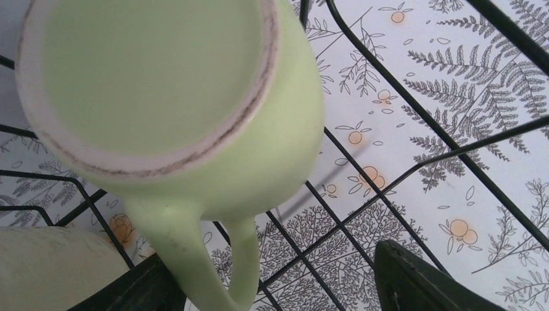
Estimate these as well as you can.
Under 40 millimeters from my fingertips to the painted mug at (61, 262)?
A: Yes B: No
B
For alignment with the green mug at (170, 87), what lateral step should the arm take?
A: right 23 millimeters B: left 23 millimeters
B
